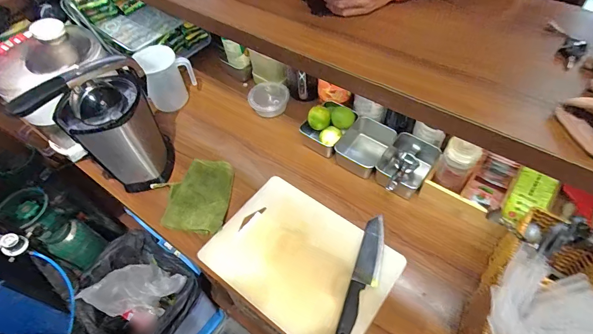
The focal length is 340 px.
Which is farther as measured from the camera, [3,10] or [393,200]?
[3,10]

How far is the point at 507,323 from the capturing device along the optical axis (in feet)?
1.387

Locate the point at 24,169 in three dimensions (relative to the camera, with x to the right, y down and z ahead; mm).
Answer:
(-791, 8, 996)

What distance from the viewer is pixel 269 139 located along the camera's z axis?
0.881 meters

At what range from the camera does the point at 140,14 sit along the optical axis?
100.6 cm

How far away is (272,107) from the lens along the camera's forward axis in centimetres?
91.9

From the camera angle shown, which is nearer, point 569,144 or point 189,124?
point 569,144

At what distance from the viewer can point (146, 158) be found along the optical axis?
75.8cm

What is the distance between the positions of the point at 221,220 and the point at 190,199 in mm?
85

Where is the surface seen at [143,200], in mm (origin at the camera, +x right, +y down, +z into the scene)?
(-374, 82, 831)

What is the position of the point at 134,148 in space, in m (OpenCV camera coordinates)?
(-0.344, -0.038, 0.726)

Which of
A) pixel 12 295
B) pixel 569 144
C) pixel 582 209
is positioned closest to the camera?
pixel 569 144

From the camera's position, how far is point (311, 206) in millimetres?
746

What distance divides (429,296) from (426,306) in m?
0.021

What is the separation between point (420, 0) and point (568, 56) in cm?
24.6

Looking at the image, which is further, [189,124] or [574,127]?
[189,124]

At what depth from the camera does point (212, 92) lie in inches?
40.59

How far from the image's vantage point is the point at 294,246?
0.707 metres

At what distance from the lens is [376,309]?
2.012 ft

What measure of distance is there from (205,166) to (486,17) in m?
0.652

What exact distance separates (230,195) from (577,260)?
0.674 metres

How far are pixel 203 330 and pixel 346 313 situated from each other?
37.22 inches

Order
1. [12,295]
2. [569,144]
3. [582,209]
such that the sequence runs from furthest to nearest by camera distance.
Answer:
[12,295]
[582,209]
[569,144]
